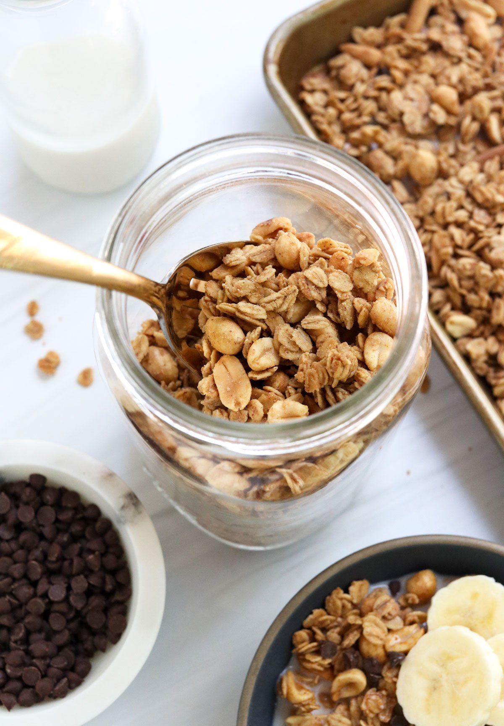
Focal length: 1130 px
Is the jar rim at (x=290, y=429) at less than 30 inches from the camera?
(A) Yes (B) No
(A)
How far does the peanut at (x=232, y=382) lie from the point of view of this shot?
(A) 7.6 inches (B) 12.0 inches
(B)
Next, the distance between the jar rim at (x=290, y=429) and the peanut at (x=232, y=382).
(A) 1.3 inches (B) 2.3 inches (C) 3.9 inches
(A)
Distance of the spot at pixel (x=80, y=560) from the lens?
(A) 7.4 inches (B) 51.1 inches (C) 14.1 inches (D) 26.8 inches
(C)
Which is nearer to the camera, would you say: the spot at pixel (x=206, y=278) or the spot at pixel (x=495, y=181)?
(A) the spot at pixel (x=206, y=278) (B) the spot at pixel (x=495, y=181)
(A)
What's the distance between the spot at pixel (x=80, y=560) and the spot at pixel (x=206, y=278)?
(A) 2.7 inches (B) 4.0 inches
(B)
